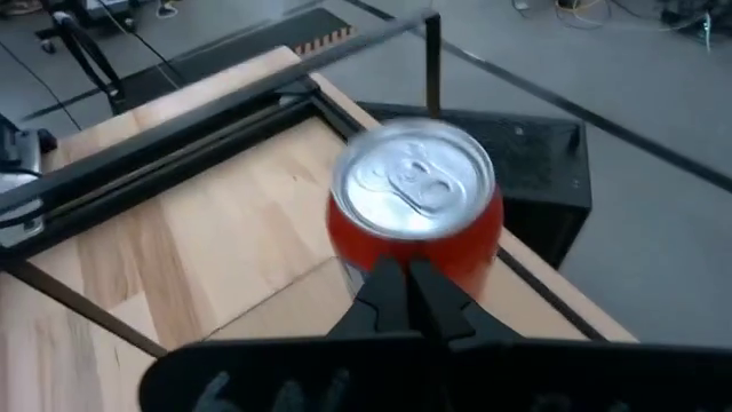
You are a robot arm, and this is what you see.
> For this image, is the red canned beverage at (x=414, y=196) less than 53mm away from the camera? Reply YES or NO.
NO
> If I'm looking through this camera, how far away is the spot at pixel (x=144, y=158)? Reply in plain English.
The distance from the camera to the spot at pixel (x=144, y=158) is 391mm.
> In this picture, how far from the camera is the spot at pixel (x=154, y=31)? Reply in plain English.
In this image, the depth of the spot at pixel (x=154, y=31) is roughly 2581mm.
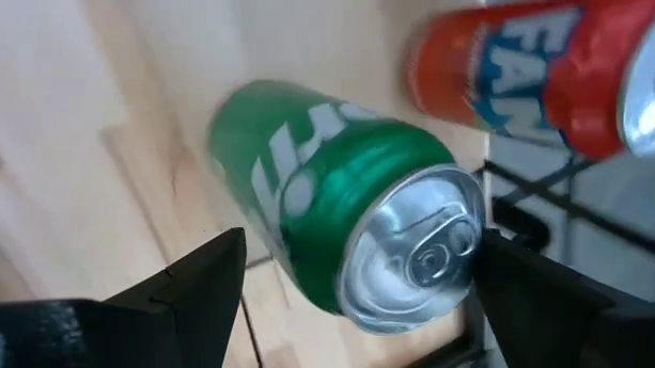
> For this image, is the green aluminium can at (x=325, y=223) less than 30mm away from the camera? Reply YES or NO.
NO
> If I'm looking through this camera, how far away is the spot at pixel (x=314, y=186)? Reply in plain English.
The distance from the camera to the spot at pixel (x=314, y=186) is 88mm.
> In this picture, how far from the camera is the spot at pixel (x=154, y=272)? Reply in plain English.
In this image, the depth of the spot at pixel (x=154, y=272) is roughly 241mm.
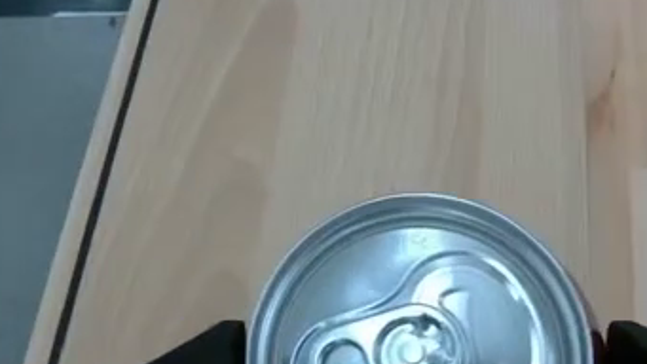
> For this image, is the spot at pixel (x=357, y=181) less than 590mm away from the camera? Reply YES or NO.
YES
> If I'm looking through this camera, how far away is the spot at pixel (x=247, y=200)? Reply in plain English.
The distance from the camera to the spot at pixel (x=247, y=200) is 257mm.
> In this picture, how far from the camera is the spot at pixel (x=327, y=82)? Reply in plain English.
In this image, the depth of the spot at pixel (x=327, y=82) is roughly 276mm.
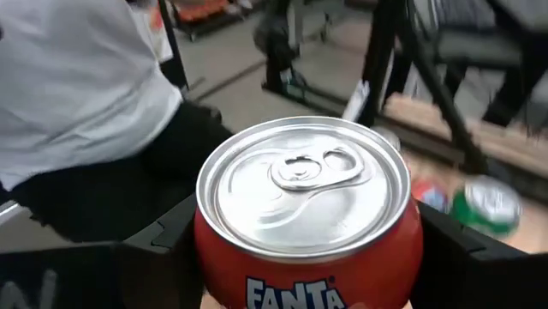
> For this image, is the Fanta can at (x=305, y=206) less than 100mm away from the camera? Reply YES or NO.
YES
> If I'm looking through this camera, how far away is the spot at pixel (x=246, y=139)? Reply in plain English.
The distance from the camera to the spot at pixel (x=246, y=139) is 92mm.
> In this picture, how far from the camera is the spot at pixel (x=264, y=225)? Reply in plain English.
In this image, the depth of the spot at pixel (x=264, y=225) is roughly 66mm.
